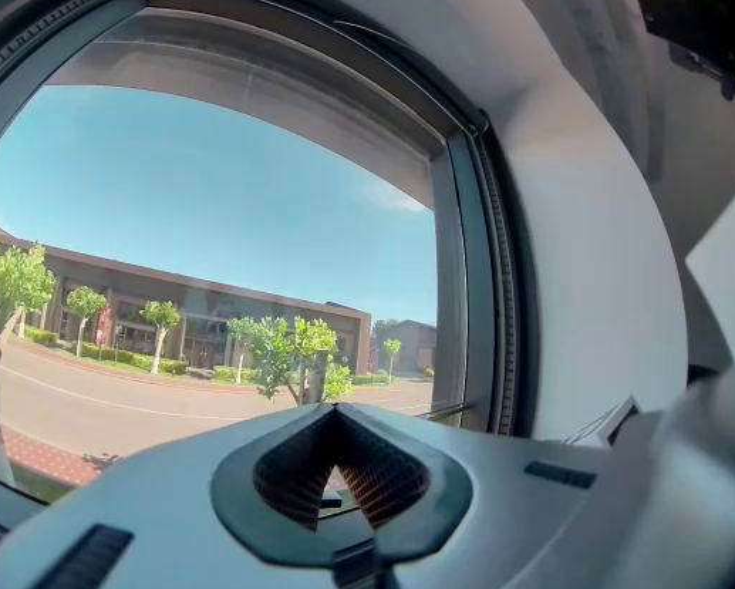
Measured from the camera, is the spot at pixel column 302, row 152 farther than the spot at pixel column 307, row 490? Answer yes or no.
yes
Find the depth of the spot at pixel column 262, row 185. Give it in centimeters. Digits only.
32.5
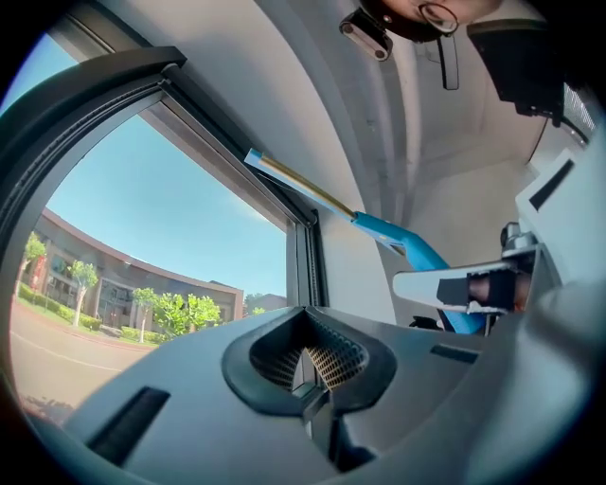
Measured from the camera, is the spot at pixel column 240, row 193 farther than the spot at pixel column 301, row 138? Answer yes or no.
yes
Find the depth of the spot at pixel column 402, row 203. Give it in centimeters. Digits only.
105.9
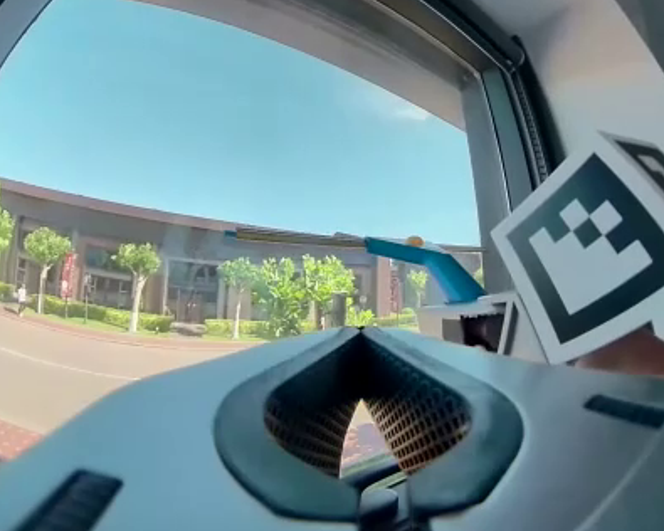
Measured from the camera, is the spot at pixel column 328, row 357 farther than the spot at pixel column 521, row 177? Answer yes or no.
no
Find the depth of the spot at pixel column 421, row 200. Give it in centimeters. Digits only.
47.0
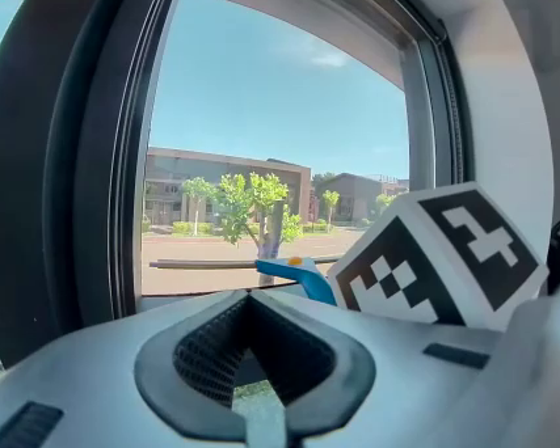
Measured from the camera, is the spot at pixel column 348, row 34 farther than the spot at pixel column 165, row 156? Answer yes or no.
yes
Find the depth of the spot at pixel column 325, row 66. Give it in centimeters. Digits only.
45.7
